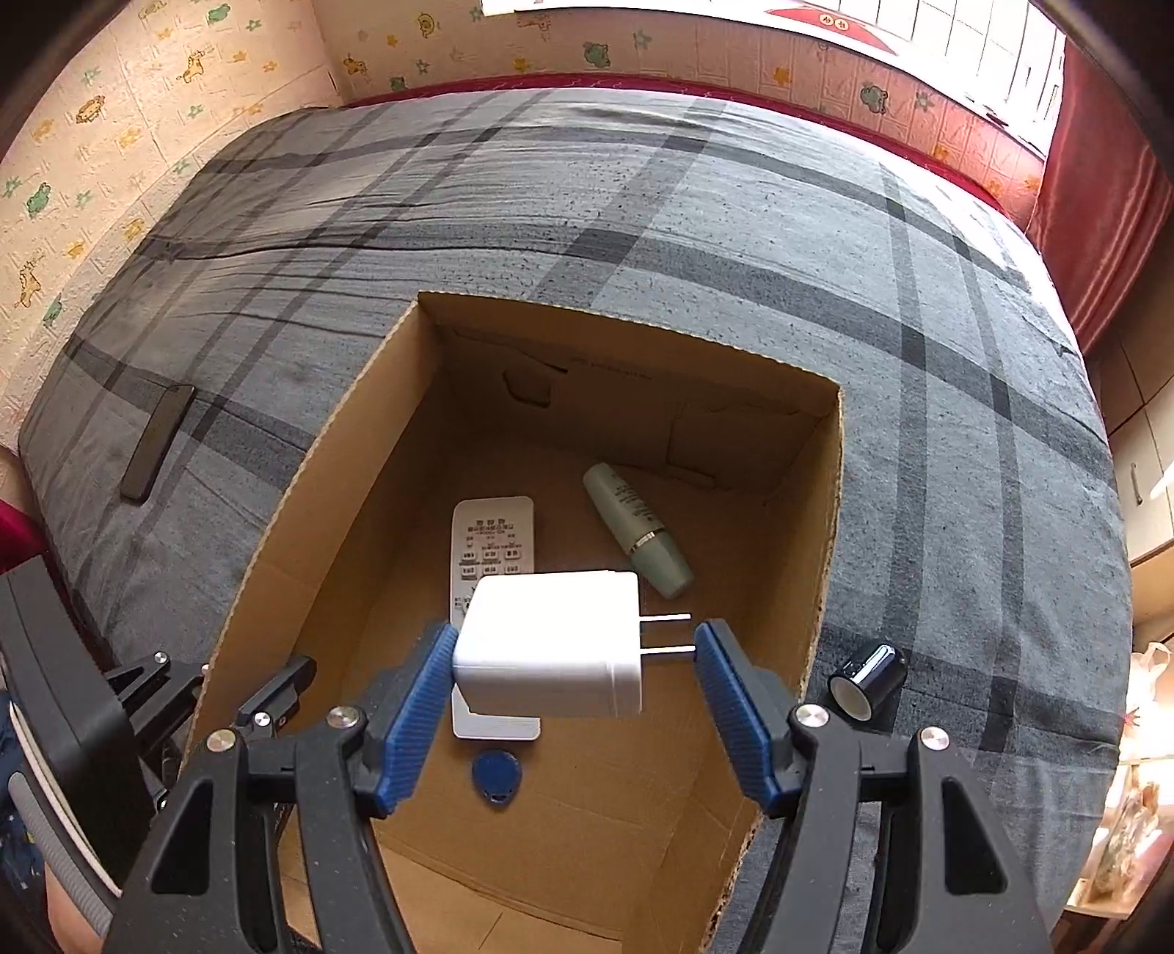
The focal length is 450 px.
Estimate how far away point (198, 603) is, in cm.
26.0
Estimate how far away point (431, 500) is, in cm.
28.1
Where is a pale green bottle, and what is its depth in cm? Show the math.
Location: (638, 529)
Edge pixels: (596, 464), (680, 594)
Apparent size = √((680 - 596)² + (594 - 464)²) = 155 px
True size ≈ 8.9 cm
Distance = focal length · true size / apparent size = 450 · 8.9 / 155 = 25.8 cm
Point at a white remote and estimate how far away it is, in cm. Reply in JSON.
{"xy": [492, 536], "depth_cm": 24.5}
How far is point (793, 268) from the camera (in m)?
0.352
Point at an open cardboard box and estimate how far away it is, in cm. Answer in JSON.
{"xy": [344, 470], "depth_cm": 19.1}
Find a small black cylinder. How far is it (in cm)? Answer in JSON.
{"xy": [866, 679], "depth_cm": 19.1}
